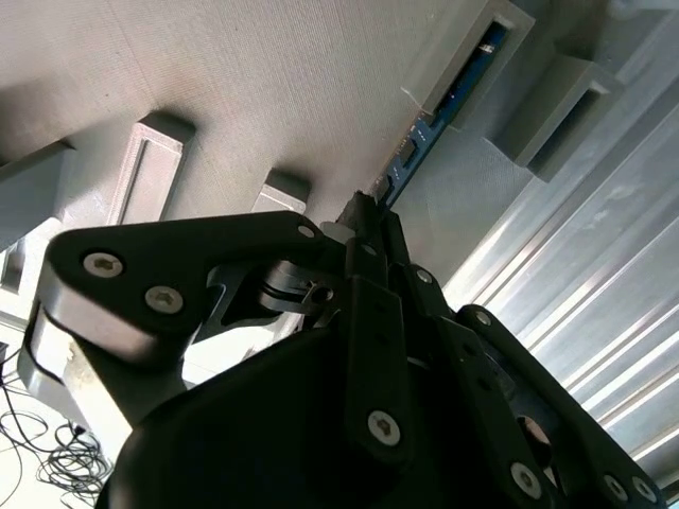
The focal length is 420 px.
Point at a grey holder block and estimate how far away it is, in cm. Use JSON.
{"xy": [576, 92], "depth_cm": 12.4}
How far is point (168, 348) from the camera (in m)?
0.07
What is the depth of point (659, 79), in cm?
14.7
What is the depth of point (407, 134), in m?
0.15
